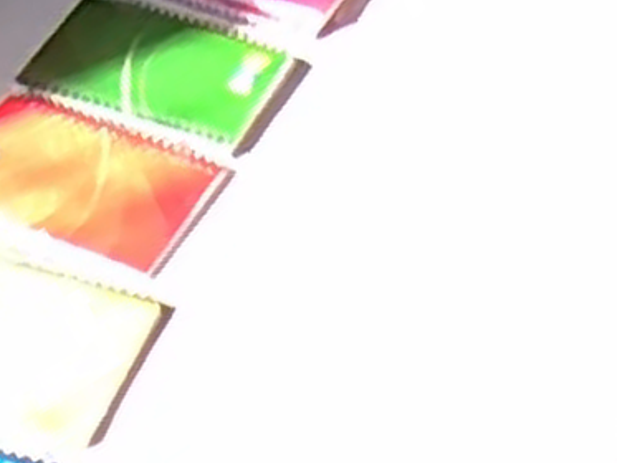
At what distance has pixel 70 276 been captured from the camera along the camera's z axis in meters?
0.615

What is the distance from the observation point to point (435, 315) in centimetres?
58.7

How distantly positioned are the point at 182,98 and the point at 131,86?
0.093 feet

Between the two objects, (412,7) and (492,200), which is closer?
(492,200)

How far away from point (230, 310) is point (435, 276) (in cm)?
9.7

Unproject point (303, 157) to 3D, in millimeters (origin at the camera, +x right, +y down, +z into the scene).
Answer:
(-2, -38, 669)

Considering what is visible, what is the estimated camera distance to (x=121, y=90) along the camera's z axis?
2.270 ft

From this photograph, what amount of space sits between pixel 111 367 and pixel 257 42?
23.4 centimetres

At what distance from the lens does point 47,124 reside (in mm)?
678

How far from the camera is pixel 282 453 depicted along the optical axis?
54.9 centimetres

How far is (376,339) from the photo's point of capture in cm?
58.1

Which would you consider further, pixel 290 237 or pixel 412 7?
pixel 412 7

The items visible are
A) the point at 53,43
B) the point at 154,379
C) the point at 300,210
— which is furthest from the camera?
the point at 53,43

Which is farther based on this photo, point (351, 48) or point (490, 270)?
point (351, 48)

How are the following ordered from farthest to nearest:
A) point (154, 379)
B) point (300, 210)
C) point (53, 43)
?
point (53, 43)
point (300, 210)
point (154, 379)

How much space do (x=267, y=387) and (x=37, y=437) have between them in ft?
0.327

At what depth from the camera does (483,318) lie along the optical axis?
22.63 inches

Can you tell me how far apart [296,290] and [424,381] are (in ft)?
0.272

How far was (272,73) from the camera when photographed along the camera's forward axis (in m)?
0.702

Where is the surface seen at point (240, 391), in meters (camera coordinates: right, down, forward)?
(-0.030, 0.071, 0.573)

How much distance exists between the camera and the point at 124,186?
25.67 inches

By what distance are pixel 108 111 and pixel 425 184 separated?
173mm

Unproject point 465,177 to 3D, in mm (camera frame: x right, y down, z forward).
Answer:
(78, -27, 635)
